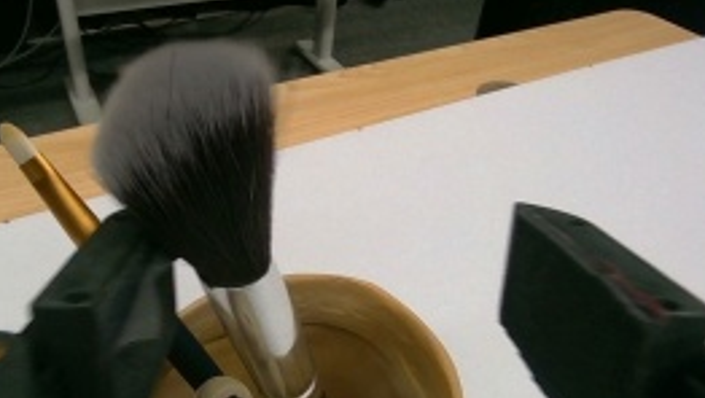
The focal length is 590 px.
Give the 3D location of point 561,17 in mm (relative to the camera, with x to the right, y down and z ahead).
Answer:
(480, -423, 1441)

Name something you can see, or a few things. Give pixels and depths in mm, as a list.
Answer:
- thin gold-handled brush [49, 189]: 108 mm
- fluffy powder brush [192, 165]: 81 mm

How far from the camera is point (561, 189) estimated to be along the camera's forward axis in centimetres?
33.5

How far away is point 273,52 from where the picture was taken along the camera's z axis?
1.996 meters

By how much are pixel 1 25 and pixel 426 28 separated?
1.444 m

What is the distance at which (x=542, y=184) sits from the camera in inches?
13.21

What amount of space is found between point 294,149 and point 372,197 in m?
0.057

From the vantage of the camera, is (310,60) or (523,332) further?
(310,60)

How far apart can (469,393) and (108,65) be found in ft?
5.990

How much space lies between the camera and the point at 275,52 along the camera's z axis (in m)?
1.994

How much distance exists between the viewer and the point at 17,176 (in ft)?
1.029

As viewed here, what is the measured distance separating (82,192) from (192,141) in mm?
254

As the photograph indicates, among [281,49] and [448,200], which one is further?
[281,49]

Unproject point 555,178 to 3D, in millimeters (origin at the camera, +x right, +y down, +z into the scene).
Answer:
(112, -11, 341)

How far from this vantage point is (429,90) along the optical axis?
1.446 ft

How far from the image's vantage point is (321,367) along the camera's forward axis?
17.5cm

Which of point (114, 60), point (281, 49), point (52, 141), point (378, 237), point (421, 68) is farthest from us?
point (281, 49)

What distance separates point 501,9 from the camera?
4.825 ft
